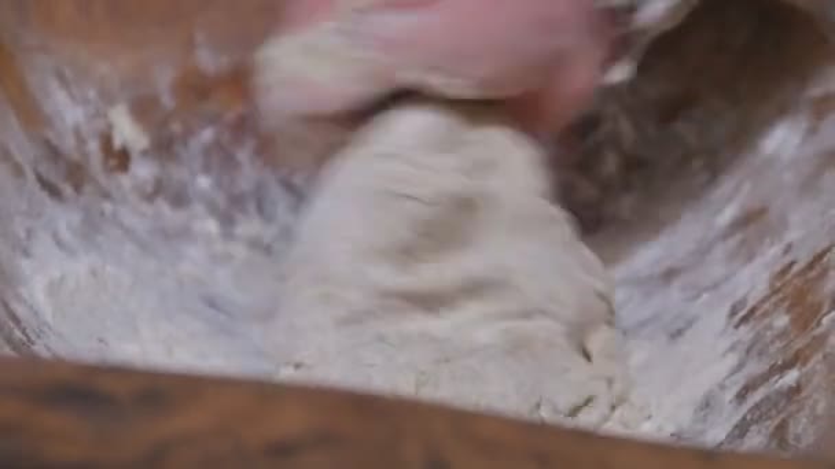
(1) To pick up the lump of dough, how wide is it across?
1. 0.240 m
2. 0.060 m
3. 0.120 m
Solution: 3. 0.120 m
